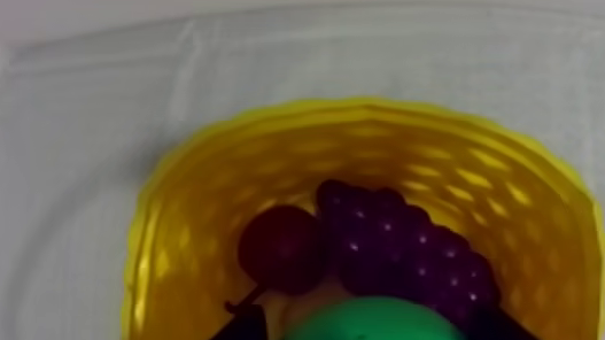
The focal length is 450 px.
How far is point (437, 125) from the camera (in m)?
0.201
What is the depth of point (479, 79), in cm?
29.1
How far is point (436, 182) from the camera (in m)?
0.232
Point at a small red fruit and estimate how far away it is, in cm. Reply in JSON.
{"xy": [279, 248], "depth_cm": 24.0}
